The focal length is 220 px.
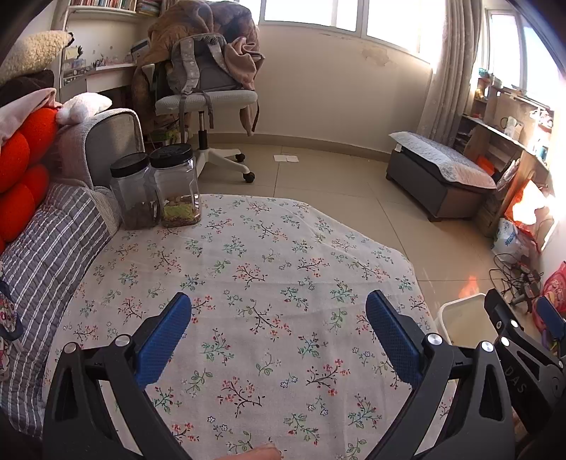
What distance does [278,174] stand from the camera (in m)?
1.268

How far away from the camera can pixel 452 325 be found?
15.32 inches

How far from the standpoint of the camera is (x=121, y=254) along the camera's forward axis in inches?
14.25

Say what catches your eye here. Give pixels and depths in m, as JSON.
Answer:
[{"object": "floral cloth", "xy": [248, 265], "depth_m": 0.375}]

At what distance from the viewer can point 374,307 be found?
10.1cm

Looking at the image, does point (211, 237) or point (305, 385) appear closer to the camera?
point (305, 385)

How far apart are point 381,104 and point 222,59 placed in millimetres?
1296

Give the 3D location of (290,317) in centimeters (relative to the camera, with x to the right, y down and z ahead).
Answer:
(1.7, 12.2, 30.4)

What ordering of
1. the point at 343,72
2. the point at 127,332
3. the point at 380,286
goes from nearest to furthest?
1. the point at 127,332
2. the point at 380,286
3. the point at 343,72

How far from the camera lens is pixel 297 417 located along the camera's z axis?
19.1cm

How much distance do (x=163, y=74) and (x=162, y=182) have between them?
3.066 ft

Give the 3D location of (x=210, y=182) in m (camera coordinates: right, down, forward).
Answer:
(-0.379, -0.288, 1.143)

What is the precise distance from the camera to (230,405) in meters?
0.198

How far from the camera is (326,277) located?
1.197ft

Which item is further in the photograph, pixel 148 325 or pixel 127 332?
pixel 127 332

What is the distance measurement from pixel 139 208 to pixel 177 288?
0.213 m

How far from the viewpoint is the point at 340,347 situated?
10.44 inches

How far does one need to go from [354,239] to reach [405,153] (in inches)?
43.00
